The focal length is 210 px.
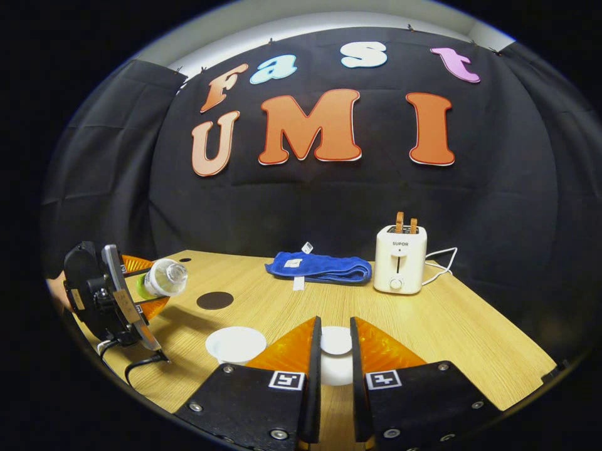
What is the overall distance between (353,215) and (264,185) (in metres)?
0.336

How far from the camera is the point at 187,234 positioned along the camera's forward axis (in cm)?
90.1

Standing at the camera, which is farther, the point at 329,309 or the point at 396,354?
the point at 329,309

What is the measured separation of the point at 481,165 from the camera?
403 mm

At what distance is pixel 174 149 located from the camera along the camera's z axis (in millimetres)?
872

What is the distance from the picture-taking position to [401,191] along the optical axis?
54.2 centimetres

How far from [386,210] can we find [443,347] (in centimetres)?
47.2

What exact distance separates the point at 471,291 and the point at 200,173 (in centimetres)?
109.0

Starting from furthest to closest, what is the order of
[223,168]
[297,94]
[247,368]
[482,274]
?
[223,168] → [297,94] → [482,274] → [247,368]

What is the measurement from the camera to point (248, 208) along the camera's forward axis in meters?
0.746

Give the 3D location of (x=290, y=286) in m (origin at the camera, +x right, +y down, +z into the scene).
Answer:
(-0.033, 0.185, 0.516)

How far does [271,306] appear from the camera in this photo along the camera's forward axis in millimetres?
406

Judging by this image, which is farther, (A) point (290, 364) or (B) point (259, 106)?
(B) point (259, 106)

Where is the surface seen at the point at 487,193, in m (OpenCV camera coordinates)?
(0.571, -0.123, 0.414)

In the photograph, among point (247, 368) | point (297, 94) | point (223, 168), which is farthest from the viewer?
point (223, 168)

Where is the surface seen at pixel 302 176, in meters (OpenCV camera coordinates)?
(0.002, -0.183, 0.649)

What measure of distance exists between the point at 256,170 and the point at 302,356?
0.702 m

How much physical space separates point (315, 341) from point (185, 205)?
38.56 inches

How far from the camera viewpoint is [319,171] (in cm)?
62.5

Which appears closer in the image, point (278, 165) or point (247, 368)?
point (247, 368)

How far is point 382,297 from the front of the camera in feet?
1.328

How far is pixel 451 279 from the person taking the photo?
1.355 ft

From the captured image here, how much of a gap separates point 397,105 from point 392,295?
2.086 feet
